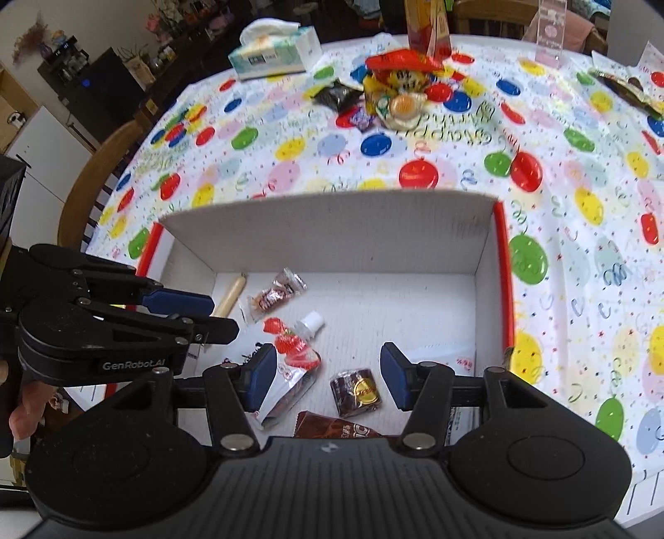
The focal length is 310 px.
(1) the point at (168, 85) vs the point at (332, 235), which is further away
Solution: the point at (168, 85)
(2) What's the camera's distance to the point at (501, 248) (centimetres)?
Solution: 15.8 cm
(3) What is the depth value of the box at (332, 232) (centimetres)?
Solution: 23.7 cm
(4) Please tell me whether the point at (469, 237) or the point at (88, 134) is farther from the camera.
Solution: the point at (88, 134)
(5) which one closer to camera, the point at (569, 113) or the point at (282, 380)?
Solution: the point at (282, 380)
